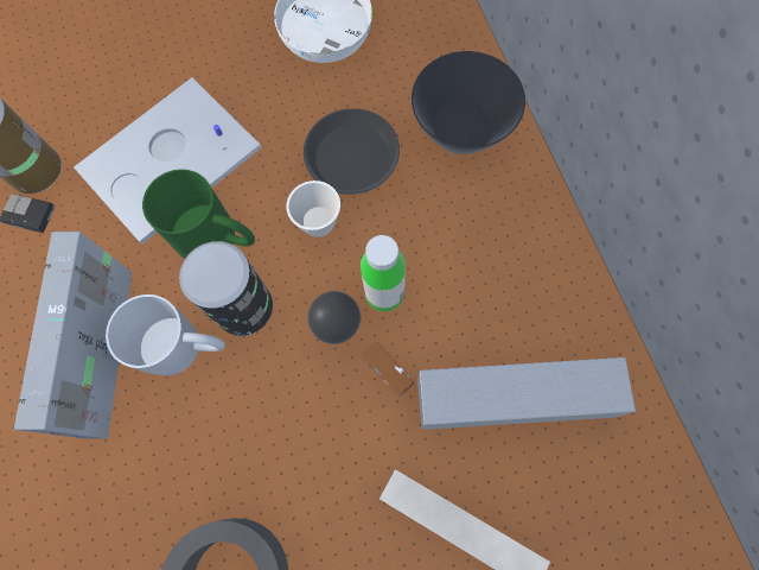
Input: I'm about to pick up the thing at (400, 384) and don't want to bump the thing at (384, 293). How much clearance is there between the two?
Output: about 3.7 centimetres
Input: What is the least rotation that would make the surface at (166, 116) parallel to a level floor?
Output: about 0 deg
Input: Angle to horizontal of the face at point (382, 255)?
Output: about 0 deg
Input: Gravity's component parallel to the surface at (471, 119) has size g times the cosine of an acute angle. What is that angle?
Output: about 90 deg
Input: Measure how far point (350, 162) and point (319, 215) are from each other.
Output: about 7.8 centimetres
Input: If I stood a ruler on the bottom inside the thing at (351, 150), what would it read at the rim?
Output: about 1.6 centimetres
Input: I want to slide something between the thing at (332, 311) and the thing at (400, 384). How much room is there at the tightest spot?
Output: about 2.1 centimetres
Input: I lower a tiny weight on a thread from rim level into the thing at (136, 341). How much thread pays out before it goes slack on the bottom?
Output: about 7.0 centimetres
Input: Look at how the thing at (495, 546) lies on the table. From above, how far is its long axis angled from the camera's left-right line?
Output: about 30 deg
